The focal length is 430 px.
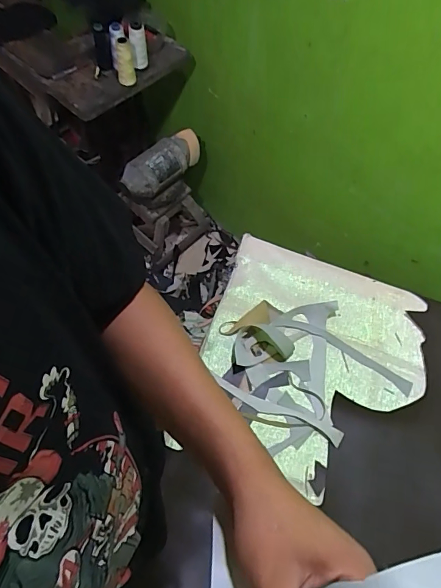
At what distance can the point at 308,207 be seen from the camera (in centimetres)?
133.2

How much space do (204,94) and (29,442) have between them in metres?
1.321

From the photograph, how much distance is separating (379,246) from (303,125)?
15.52 inches

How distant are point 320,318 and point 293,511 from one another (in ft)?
1.860

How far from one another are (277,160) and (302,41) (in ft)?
1.221

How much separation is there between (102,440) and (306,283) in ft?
1.959

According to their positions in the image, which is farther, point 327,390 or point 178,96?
point 178,96

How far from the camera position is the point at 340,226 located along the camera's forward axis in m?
1.276

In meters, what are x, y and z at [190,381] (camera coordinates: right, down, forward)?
(-0.026, 0.077, 0.374)

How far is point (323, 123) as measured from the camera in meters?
1.107

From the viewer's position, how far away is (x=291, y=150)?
1.240 metres

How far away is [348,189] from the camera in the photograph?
1184 millimetres

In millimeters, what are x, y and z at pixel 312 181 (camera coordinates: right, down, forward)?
(272, -331, 1263)

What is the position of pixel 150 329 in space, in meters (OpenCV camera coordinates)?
(-0.065, 0.033, 0.403)

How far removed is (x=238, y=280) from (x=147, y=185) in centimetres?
57.3

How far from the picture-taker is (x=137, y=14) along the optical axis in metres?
1.190

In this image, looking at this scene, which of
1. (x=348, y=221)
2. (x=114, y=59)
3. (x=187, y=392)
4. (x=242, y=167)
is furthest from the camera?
(x=242, y=167)

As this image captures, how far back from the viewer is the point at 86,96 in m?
1.126

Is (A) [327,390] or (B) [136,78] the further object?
(B) [136,78]

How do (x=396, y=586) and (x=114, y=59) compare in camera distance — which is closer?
(x=396, y=586)

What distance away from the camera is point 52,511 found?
12.24 inches

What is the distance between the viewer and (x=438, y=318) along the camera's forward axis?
0.826 m

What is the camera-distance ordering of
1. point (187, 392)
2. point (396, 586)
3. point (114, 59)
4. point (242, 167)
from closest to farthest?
point (396, 586) < point (187, 392) < point (114, 59) < point (242, 167)
